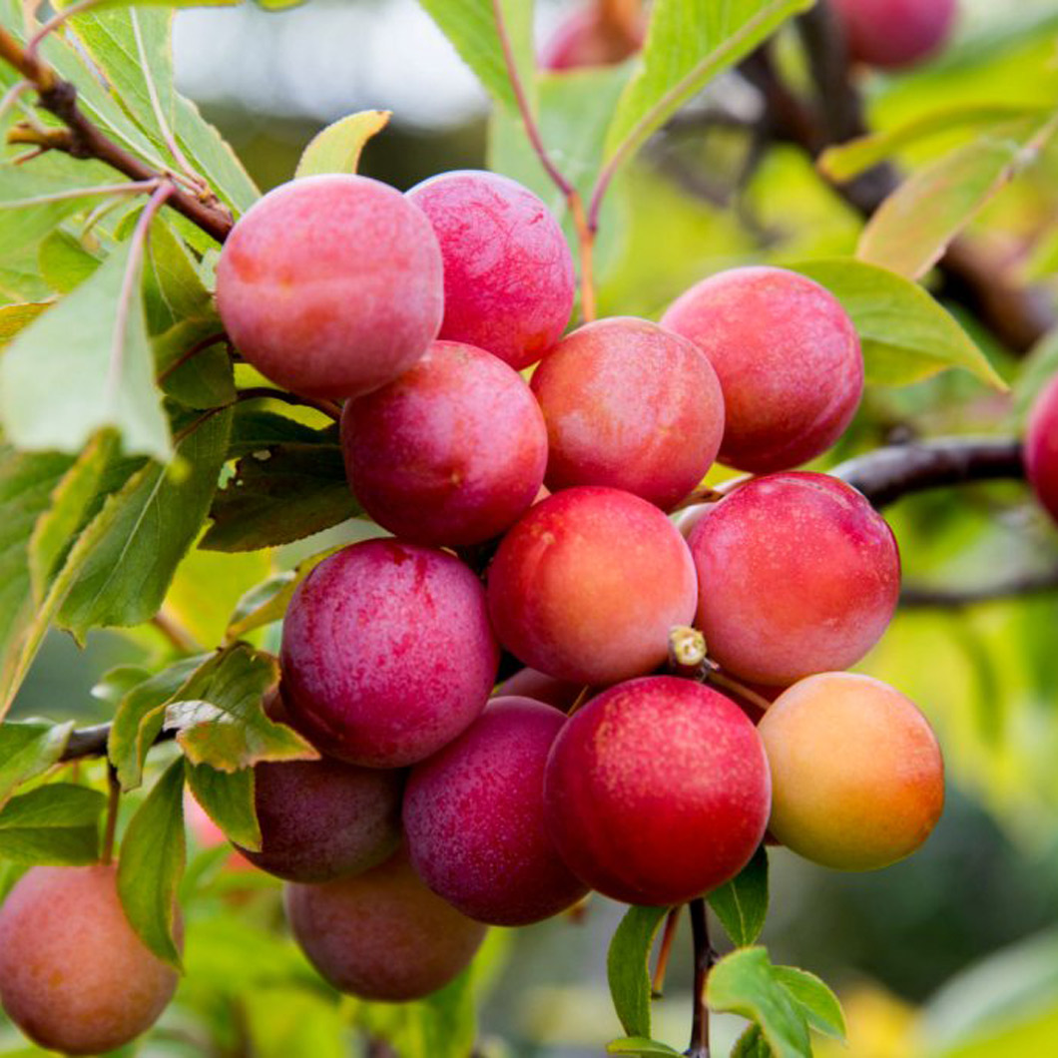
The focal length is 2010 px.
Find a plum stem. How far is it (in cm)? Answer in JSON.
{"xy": [111, 813], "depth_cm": 37.7}
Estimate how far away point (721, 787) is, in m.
0.318
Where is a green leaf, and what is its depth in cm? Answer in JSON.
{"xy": [906, 135], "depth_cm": 52.6}
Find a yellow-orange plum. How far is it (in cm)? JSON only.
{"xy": [850, 772], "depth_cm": 33.0}
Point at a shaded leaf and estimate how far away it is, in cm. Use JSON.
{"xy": [143, 535], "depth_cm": 34.2}
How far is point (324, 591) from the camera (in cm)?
33.4
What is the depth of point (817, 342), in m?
0.362
